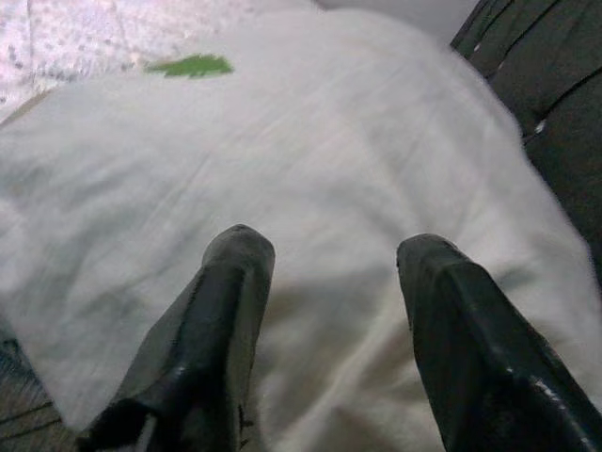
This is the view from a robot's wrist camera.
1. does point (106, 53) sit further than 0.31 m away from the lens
Yes
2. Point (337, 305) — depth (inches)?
5.1 in
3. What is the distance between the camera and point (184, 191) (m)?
0.152 m
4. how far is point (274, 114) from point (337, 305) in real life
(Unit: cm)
9.9 cm
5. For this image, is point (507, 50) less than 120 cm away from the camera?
Yes
